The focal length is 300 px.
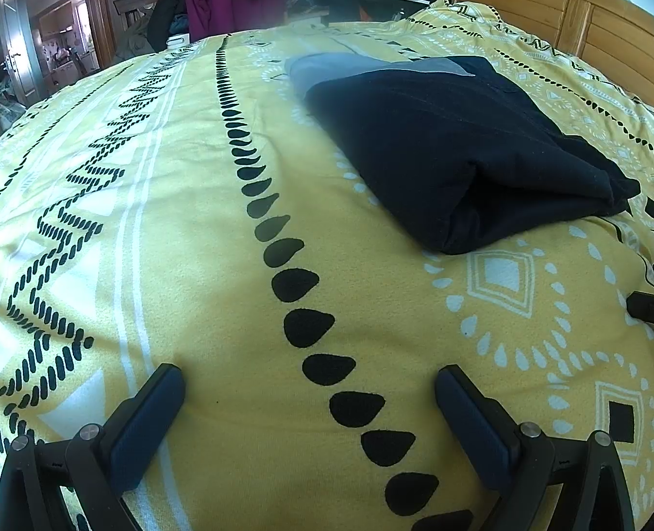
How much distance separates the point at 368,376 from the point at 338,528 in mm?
59

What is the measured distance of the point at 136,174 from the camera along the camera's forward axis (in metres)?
0.183

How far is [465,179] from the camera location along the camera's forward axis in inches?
5.10

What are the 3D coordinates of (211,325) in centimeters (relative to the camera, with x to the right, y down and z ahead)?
(-4.8, 2.5, 11.8)

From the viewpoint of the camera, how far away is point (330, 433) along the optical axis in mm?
94

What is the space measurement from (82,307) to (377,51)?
1.952 ft

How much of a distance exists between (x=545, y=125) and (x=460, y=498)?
1.004 feet

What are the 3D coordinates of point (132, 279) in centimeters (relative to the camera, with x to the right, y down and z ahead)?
(-9.6, 0.6, 12.8)

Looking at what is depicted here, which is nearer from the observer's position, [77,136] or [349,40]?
[77,136]

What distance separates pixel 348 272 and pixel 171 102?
29.5 cm

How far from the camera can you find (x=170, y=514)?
0.068 metres

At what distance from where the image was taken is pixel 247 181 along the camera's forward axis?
17.5 centimetres

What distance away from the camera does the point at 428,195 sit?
0.137 m

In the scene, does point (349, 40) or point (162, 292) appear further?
point (349, 40)

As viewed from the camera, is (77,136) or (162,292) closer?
(162,292)

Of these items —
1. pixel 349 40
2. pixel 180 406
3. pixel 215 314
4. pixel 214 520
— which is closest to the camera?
pixel 214 520

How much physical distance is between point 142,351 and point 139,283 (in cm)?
3.6

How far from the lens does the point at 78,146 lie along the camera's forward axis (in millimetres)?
235

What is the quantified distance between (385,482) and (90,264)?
0.583 feet

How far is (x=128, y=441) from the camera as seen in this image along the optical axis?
0.201 feet

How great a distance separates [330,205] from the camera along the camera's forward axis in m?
0.163

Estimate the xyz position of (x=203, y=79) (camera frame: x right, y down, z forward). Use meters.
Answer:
(-0.161, -0.251, 0.323)

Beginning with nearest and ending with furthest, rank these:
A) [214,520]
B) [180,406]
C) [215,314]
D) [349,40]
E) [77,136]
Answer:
[214,520]
[180,406]
[215,314]
[77,136]
[349,40]
